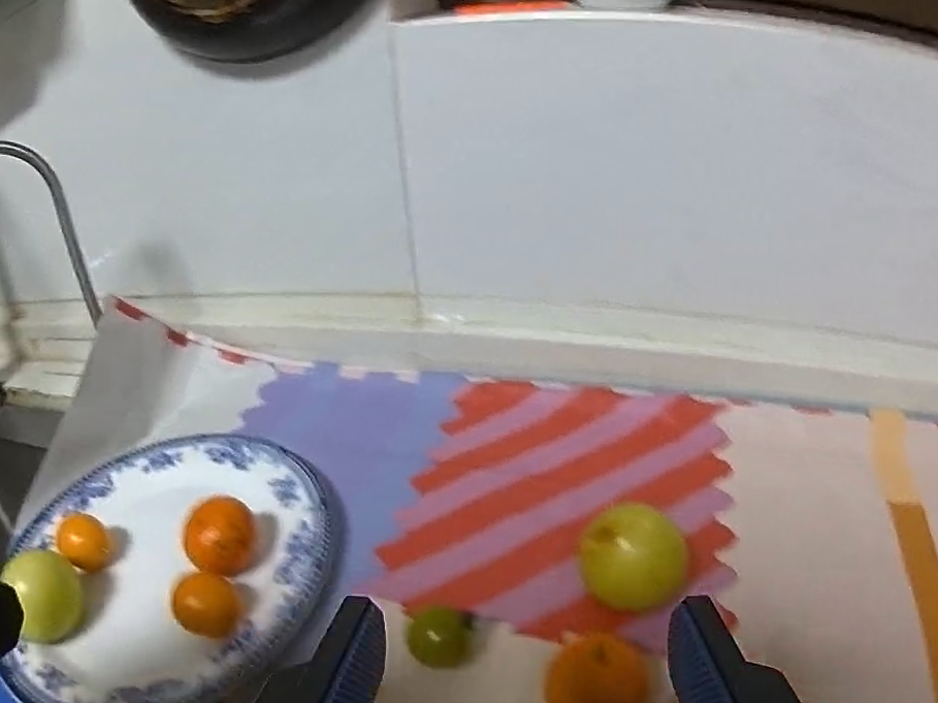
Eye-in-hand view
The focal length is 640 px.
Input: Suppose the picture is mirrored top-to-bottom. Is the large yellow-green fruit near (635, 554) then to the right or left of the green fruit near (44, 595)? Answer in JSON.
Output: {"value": "right"}
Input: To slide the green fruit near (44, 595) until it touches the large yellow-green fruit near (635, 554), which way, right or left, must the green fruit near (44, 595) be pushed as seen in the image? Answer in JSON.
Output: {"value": "right"}
